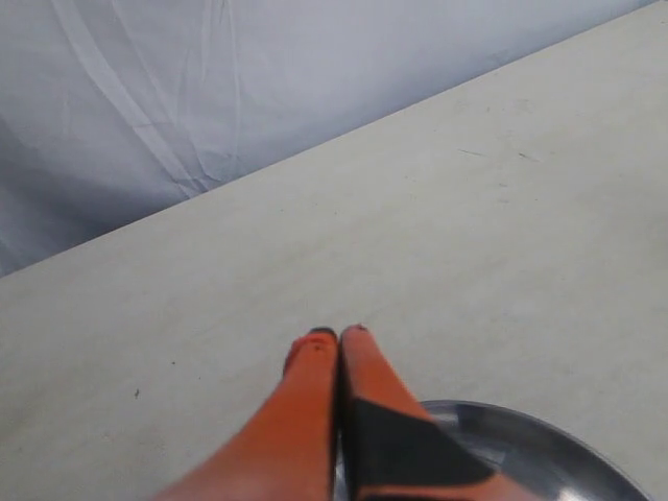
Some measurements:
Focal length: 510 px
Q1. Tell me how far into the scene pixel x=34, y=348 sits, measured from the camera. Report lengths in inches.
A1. About 18.9 inches

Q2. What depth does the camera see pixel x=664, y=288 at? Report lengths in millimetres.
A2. About 423 millimetres

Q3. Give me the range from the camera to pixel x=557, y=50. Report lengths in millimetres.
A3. About 747 millimetres

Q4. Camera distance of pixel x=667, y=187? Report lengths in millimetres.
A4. About 508 millimetres

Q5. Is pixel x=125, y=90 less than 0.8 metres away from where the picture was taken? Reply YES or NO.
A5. YES

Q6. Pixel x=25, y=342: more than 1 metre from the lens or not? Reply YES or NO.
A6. NO

